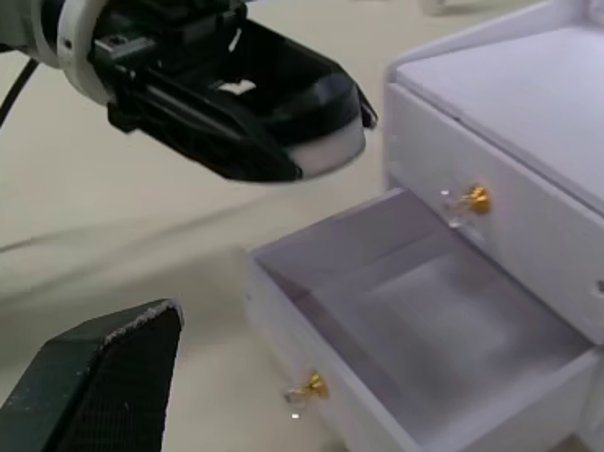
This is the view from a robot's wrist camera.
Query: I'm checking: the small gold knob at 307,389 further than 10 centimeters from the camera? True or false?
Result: True
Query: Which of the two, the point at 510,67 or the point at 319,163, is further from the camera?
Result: The point at 510,67
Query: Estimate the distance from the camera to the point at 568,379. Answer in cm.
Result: Around 24 centimeters
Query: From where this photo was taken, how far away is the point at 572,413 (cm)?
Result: Around 26 centimeters
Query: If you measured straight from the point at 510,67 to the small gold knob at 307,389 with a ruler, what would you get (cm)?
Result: Around 18 centimeters
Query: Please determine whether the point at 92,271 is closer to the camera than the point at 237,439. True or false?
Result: False
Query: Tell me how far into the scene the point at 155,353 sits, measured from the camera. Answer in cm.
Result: Around 9 centimeters
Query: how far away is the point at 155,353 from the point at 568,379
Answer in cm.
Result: Around 20 centimeters
